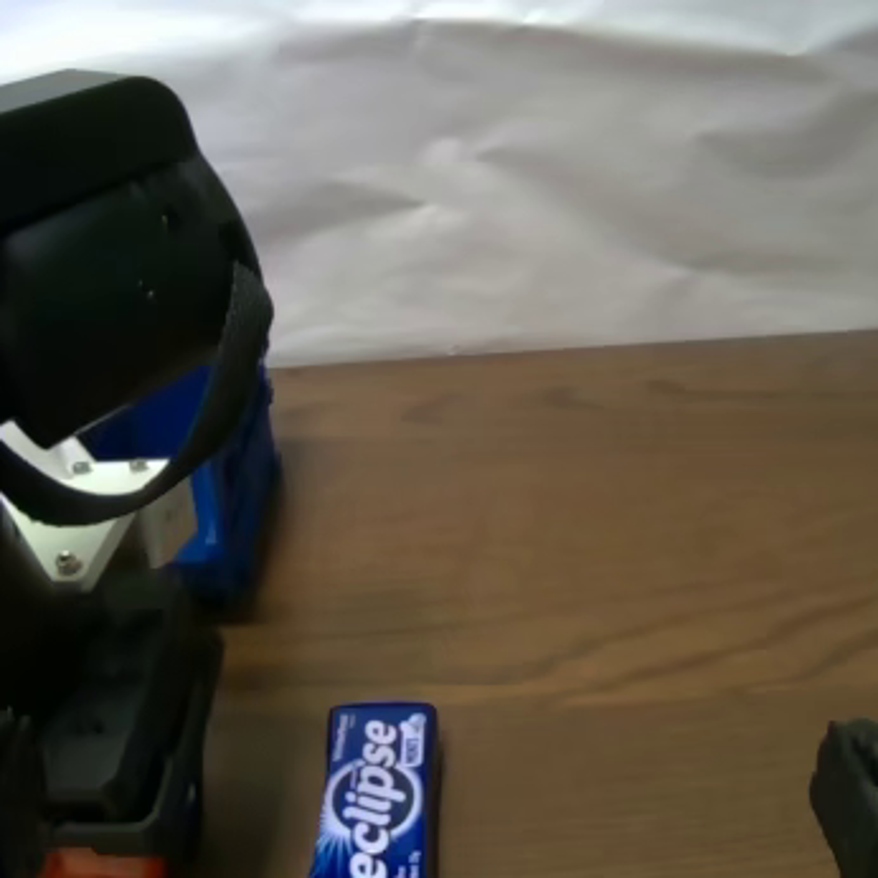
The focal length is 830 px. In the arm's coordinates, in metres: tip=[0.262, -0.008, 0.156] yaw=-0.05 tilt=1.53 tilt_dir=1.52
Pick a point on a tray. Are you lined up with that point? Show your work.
Tray: at (227, 483)
Going straight down, the gripper lands: below the image
Error right in the image ≈ -0.104 m
Error up in the image ≈ 0.239 m
Image right, in the arm's axes = (cos(yaw), sin(yaw)) = (cos(-0.05), sin(-0.05)) = (0.999, -0.050)
Image up, in the arm's axes = (-sin(yaw), cos(yaw)) = (0.050, 0.999)
Move = error right × image right + error up × image up = -0.104 × (0.999, -0.050) + 0.239 × (0.050, 0.999) = (-0.092, 0.244) m
New position = tip + move = (0.262, -0.008) + (-0.092, 0.244) = (0.170, 0.236) m
Distance to move = √((-0.092)² + 0.244²) = 0.261 m
Lined up (within 0.02 m)? 0.261 ≥ 0.02, so no
